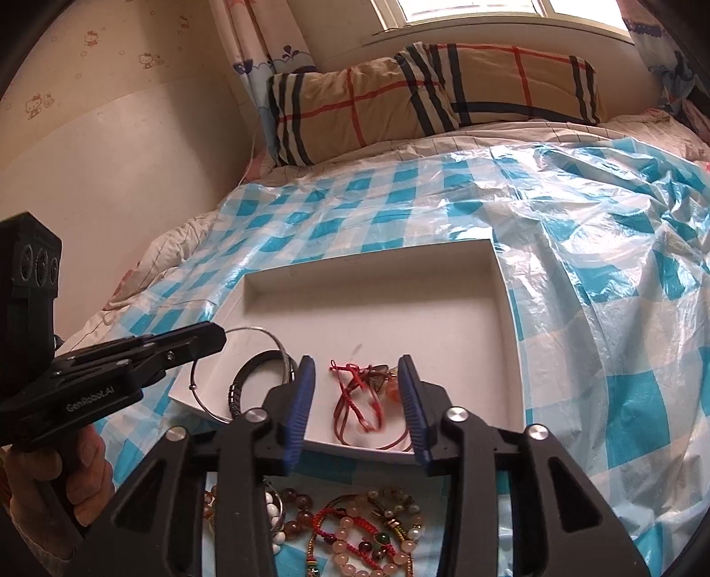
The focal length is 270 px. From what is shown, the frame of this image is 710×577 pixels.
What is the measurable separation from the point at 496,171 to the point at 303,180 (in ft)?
1.80

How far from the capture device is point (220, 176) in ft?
3.17

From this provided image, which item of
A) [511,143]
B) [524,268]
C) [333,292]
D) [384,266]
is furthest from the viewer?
[511,143]

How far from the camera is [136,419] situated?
0.753ft

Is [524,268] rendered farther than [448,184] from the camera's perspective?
No

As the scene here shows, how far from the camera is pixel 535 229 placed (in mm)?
239

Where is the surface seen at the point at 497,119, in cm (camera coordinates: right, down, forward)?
(42.4, -53.7, 60.9)

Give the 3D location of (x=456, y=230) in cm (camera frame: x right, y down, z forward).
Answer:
(12.2, -8.3, 31.2)

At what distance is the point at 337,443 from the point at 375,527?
0.220ft

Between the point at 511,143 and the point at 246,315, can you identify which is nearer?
the point at 246,315

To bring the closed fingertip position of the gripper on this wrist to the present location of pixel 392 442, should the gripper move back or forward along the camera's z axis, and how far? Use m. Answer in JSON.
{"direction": "forward", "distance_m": 0.030}

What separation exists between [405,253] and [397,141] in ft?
2.13

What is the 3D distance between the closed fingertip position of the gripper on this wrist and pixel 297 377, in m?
0.04

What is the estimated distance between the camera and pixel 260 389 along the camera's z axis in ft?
0.75

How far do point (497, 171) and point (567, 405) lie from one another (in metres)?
0.44

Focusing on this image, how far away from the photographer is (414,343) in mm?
214

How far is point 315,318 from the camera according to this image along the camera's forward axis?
27.6cm

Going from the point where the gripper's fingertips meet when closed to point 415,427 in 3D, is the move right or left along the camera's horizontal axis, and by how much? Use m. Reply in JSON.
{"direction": "right", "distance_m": 0.018}

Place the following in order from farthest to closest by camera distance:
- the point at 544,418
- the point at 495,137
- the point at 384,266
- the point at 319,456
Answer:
the point at 495,137, the point at 384,266, the point at 319,456, the point at 544,418

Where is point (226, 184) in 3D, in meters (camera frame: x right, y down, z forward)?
(-0.555, -0.486, 1.005)

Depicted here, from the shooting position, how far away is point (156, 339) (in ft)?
0.38

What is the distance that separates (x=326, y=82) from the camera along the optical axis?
0.72 m

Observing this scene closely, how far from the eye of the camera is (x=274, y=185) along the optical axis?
2.728ft

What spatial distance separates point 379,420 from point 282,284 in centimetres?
20.7

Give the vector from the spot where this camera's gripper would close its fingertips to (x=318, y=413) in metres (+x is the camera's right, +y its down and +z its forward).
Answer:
(-0.030, 0.052, 0.064)

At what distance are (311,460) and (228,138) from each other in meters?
1.28

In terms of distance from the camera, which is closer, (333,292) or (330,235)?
(333,292)
